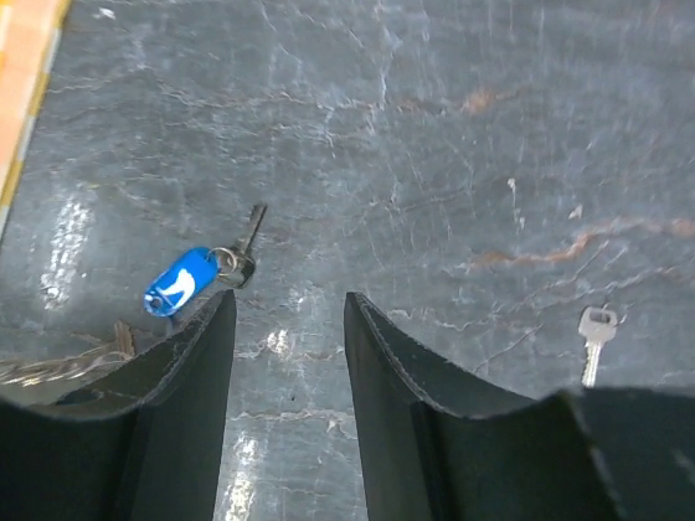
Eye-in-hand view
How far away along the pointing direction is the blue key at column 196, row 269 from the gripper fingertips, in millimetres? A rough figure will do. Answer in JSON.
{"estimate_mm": 83}
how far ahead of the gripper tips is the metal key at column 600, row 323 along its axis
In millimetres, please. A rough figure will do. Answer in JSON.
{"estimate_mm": 75}
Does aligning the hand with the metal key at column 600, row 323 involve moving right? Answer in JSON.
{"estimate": true}
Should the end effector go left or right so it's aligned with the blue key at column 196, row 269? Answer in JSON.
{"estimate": "left"}
